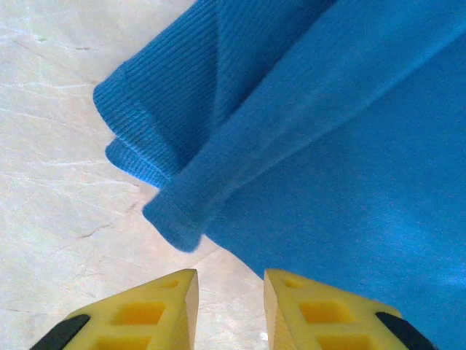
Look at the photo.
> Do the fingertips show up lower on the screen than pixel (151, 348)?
No.
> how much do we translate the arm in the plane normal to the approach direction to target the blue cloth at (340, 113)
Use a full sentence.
The lateral and vertical move bringing the gripper in line with the blue cloth is 4 cm right and 5 cm up.
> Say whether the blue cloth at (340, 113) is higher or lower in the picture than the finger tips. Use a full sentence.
The blue cloth at (340, 113) is higher in the picture.
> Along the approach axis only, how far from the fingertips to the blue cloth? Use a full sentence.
The axial distance from the jaws to the blue cloth is 3 cm.
